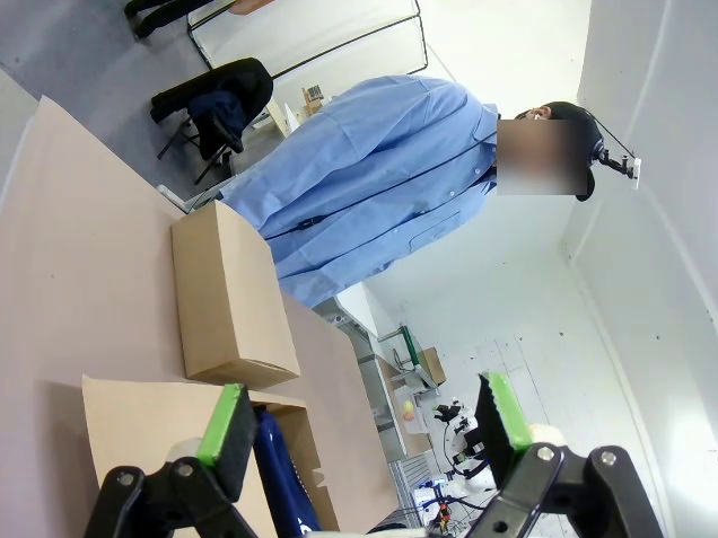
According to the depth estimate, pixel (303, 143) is 30.9 inches from the camera.
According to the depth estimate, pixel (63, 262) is 13.5 inches from the camera.
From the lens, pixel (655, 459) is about 109.5 inches away.
